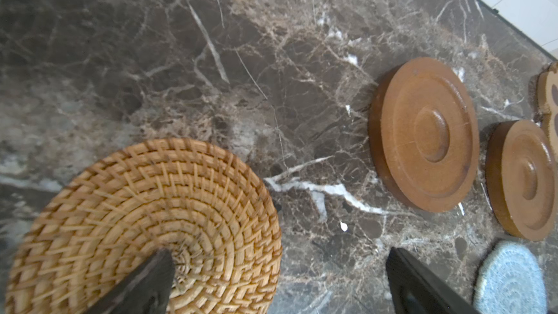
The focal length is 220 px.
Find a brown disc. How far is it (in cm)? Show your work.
Pixel: (424, 133)
Edges: (414, 59), (433, 211)
Apparent size = sqrt((433 - 414)**2 + (211 - 59)**2) = 153 px
Real size ~ 10.5 cm
Distance = focal length * real size / apparent size = 220 * 10.5 / 153 = 15.1 cm
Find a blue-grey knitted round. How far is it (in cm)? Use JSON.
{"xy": [510, 290], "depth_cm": 19.1}
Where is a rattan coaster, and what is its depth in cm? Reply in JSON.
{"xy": [172, 193], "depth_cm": 10.0}
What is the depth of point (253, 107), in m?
0.12
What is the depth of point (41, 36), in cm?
9.2
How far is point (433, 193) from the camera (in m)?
0.16
